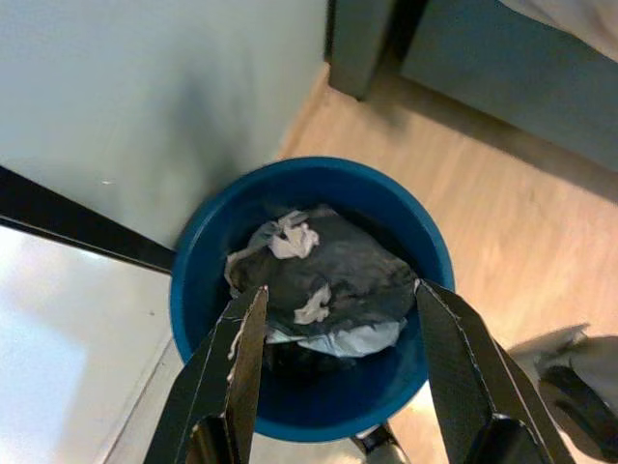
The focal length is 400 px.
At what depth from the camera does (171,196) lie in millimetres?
417

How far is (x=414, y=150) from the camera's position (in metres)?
0.742

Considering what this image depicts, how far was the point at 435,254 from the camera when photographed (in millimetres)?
420

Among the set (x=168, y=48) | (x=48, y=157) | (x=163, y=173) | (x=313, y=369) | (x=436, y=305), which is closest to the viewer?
(x=436, y=305)

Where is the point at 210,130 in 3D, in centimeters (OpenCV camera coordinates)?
(-11.2, -11.0, 43.6)

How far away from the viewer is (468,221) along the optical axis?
2.329ft

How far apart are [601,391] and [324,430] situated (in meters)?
0.228

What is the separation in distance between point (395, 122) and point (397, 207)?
0.362 m

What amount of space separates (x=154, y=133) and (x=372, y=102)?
0.522 m

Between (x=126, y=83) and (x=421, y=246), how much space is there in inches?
12.70

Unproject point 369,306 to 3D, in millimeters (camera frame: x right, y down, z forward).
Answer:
(66, 87, 457)

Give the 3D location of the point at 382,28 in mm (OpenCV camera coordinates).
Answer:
(106, -304, 592)

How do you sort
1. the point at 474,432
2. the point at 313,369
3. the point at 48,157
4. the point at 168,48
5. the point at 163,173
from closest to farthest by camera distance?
1. the point at 474,432
2. the point at 48,157
3. the point at 168,48
4. the point at 163,173
5. the point at 313,369

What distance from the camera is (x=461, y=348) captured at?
82 millimetres

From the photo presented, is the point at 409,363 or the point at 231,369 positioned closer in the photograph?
the point at 231,369

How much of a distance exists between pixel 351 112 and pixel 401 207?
0.377m

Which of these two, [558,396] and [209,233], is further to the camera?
[209,233]

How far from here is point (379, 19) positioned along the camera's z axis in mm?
573

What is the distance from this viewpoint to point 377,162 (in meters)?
0.739

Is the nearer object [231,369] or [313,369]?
[231,369]

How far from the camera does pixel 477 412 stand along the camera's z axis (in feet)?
0.238

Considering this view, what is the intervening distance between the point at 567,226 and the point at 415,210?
444mm

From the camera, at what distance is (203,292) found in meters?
0.461
